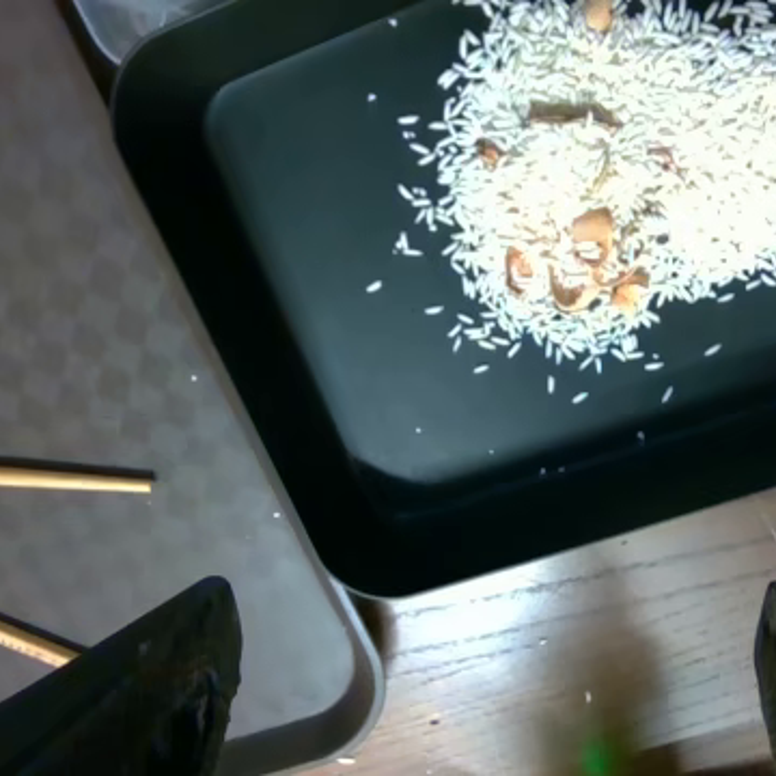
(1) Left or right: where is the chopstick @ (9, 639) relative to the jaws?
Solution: left
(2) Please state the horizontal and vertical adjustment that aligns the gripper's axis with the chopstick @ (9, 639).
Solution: 8.1in left and 6.0in down
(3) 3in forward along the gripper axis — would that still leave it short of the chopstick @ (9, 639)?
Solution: yes
